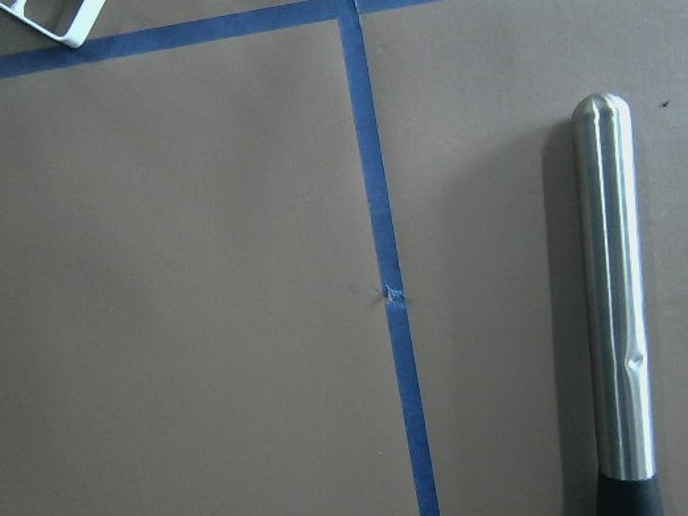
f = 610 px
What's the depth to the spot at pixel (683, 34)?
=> about 27.9 cm
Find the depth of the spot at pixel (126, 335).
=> about 29.2 cm
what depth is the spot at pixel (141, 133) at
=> about 28.3 cm
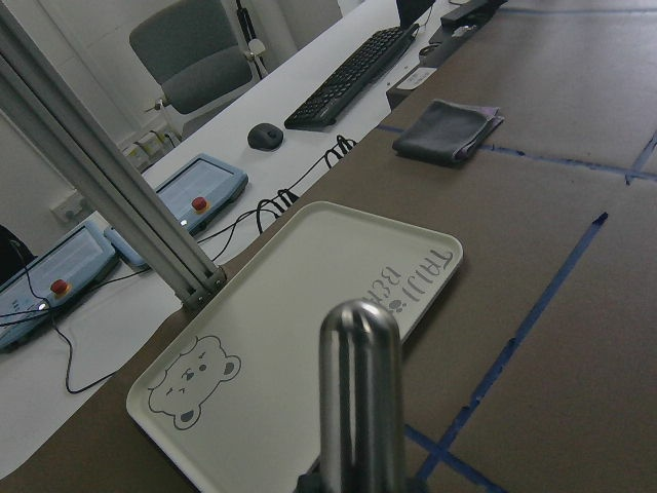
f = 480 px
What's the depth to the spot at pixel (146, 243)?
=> about 57.0 cm
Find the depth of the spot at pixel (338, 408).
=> about 11.3 cm
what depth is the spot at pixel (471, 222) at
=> about 57.2 cm
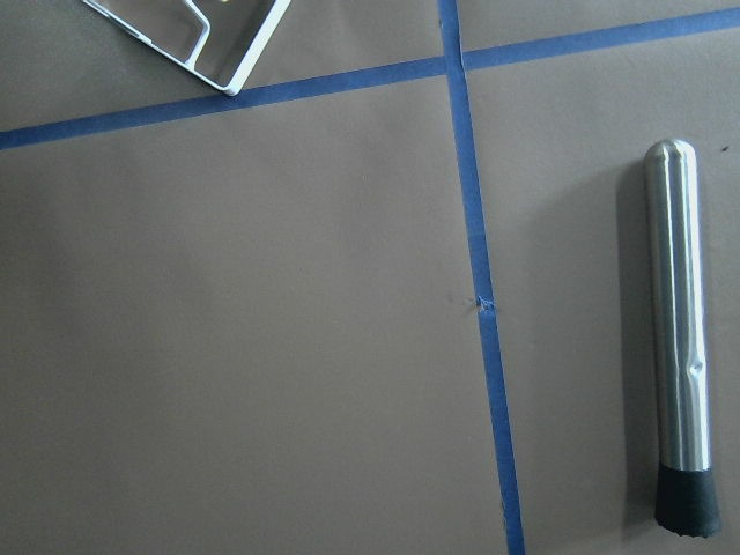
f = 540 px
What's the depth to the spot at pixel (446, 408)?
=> about 30.9 cm
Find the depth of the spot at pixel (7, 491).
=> about 33.1 cm
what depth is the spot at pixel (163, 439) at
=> about 32.2 cm
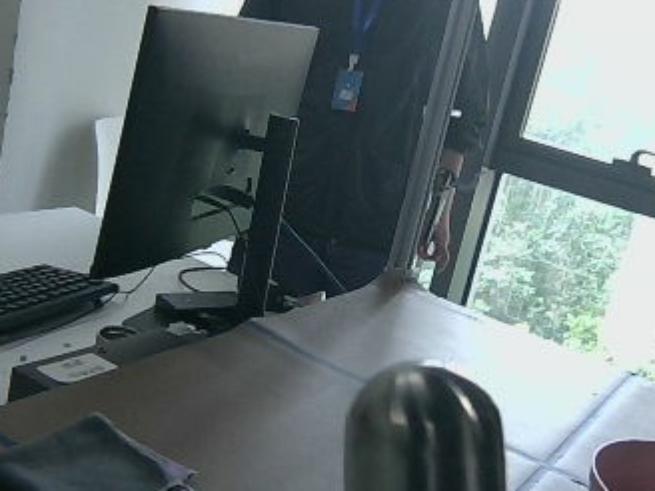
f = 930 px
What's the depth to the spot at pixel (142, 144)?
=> about 108.6 cm
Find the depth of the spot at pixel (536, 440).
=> about 100.0 cm
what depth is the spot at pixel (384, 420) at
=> about 11.7 cm
